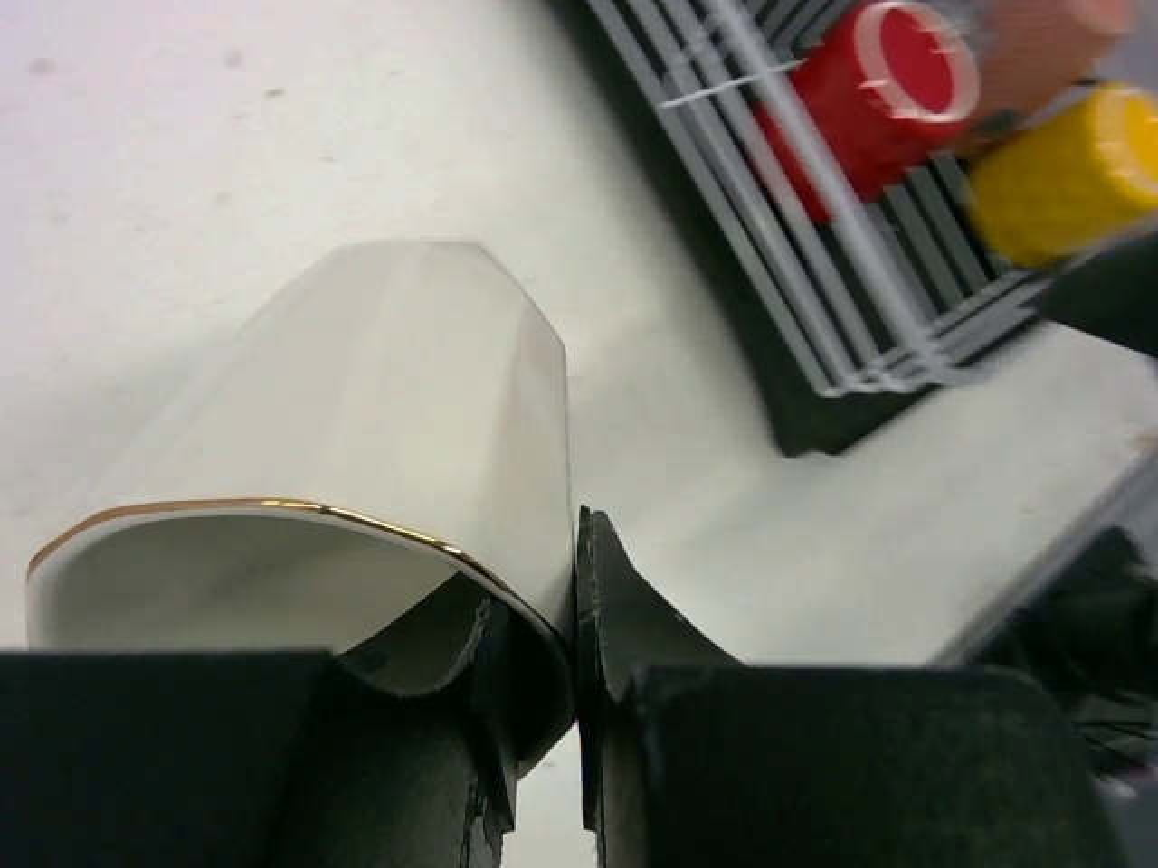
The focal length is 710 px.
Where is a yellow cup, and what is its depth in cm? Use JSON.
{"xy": [1072, 181], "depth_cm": 41.3}
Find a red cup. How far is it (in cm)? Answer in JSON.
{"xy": [891, 82], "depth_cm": 35.4}
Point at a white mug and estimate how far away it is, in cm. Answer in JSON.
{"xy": [368, 451], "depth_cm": 9.6}
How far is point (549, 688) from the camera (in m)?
0.107
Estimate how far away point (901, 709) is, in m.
0.033
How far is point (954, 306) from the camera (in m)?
0.466
